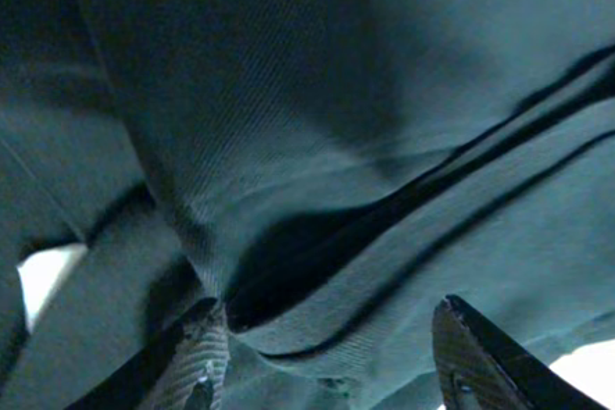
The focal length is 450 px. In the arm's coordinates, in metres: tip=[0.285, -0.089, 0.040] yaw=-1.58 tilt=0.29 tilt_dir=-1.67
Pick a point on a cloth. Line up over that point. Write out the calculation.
Cloth: at (428, 104)
Spot straight below the gripper: (285, 208)
Gap right in the picture ≈ 0.044 m
Gap up in the picture ≈ 0.027 m
Picture right, in the arm's axes = (cos(yaw), sin(yaw)) = (cos(-1.58), sin(-1.58)) = (-0.009, -1.000)
Picture up, in the arm's axes = (-sin(yaw), cos(yaw)) = (1.000, -0.009)
Move = gap right * picture right + gap up * picture up = 0.044 * (-0.009, -1.000) + 0.027 * (1.000, -0.009) = (0.027, -0.044) m
Goal = tip + move = (0.285, -0.089) + (0.027, -0.044) = (0.312, -0.133) m
Length of the move = sqrt(0.027^2 + (-0.044)^2) = 0.052 m
Lined up to begin with (within 0.02 m)? 0.052 >= 0.02, so no
